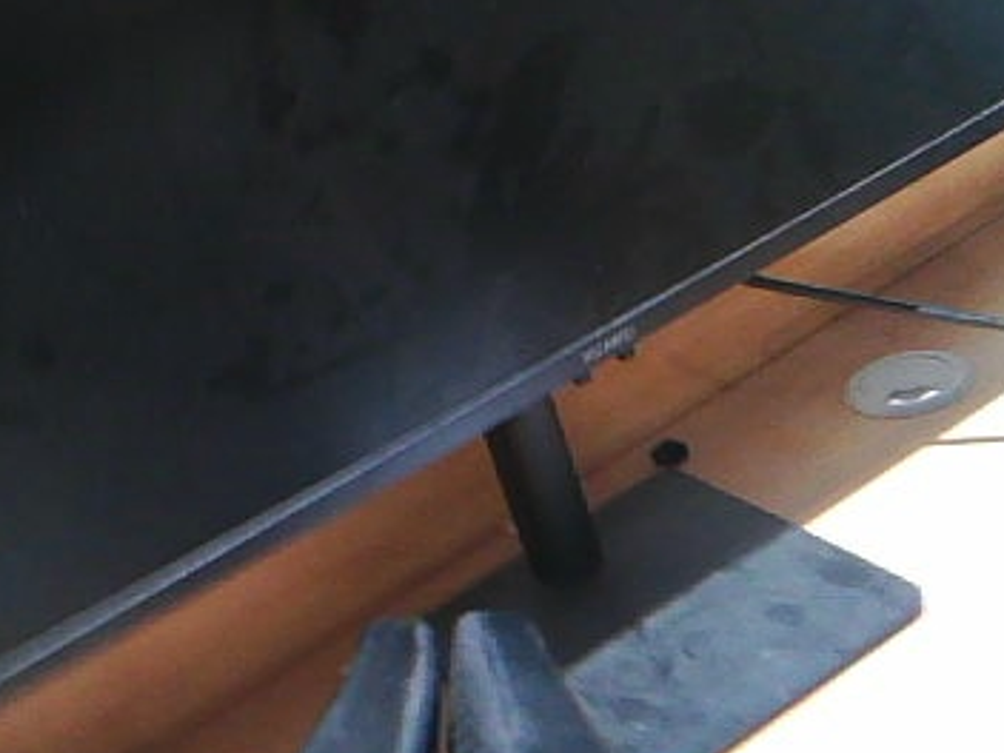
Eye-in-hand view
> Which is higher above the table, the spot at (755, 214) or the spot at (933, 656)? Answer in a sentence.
The spot at (755, 214) is higher.
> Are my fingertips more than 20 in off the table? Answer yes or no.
no
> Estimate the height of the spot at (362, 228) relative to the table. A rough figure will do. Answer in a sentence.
Its height is 10 in.
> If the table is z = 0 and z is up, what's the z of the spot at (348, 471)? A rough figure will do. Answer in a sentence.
It's 7 in up.
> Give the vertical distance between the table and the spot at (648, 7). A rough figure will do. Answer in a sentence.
It's 11 in up.
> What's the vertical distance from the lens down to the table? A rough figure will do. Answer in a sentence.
The camera is at 15 in.
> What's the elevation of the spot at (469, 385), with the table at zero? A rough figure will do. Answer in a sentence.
Its height is 7 in.
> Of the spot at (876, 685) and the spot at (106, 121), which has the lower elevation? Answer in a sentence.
The spot at (876, 685) is lower.
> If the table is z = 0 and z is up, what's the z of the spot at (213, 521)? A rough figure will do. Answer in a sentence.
Its height is 7 in.
